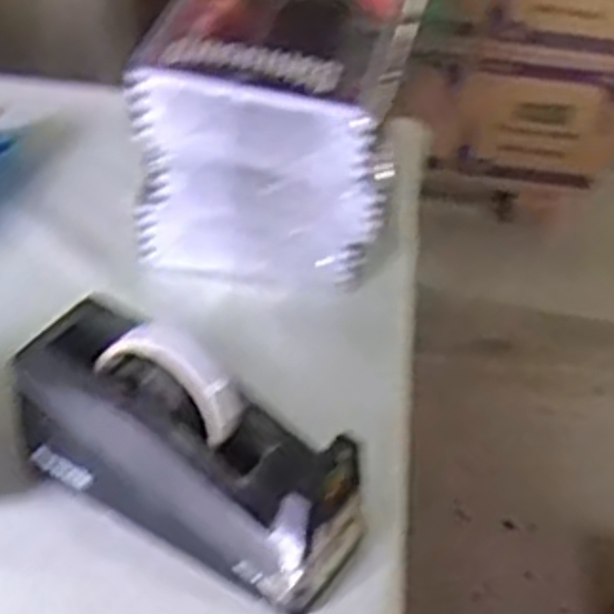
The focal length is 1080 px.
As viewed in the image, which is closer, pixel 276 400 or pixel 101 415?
pixel 101 415

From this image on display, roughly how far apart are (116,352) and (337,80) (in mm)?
227

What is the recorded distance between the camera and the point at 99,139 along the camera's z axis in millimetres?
883

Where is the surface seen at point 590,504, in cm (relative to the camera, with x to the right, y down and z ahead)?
(43.1, 30.3, 167.6)

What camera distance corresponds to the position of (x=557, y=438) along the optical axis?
1.760m

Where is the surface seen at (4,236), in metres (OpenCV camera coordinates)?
(-0.232, -0.054, 0.823)

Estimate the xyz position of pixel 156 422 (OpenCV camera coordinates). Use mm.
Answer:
(-81, 62, 575)

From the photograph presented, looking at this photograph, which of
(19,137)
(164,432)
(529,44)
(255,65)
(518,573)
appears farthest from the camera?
(529,44)

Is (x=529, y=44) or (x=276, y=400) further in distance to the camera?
(x=529, y=44)

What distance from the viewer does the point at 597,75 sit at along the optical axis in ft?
6.804

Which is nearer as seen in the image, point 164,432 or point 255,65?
point 164,432

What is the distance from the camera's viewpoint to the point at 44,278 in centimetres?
79.0

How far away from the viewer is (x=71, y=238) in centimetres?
81.3

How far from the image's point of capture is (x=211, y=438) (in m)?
0.575

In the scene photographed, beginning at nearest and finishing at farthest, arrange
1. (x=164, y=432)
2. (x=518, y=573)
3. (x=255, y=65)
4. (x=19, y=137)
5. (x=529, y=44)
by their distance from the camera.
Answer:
(x=164, y=432) < (x=255, y=65) < (x=19, y=137) < (x=518, y=573) < (x=529, y=44)

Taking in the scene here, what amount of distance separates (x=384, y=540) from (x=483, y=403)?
119.2cm

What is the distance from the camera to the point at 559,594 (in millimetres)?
1588

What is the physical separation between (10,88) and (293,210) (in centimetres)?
33.9

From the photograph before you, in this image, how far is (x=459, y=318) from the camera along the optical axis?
6.324 ft

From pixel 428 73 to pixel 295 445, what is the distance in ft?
4.703

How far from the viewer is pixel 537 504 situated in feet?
5.464

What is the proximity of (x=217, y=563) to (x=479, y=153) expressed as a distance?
1.605 meters

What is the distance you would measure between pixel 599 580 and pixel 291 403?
1043 millimetres
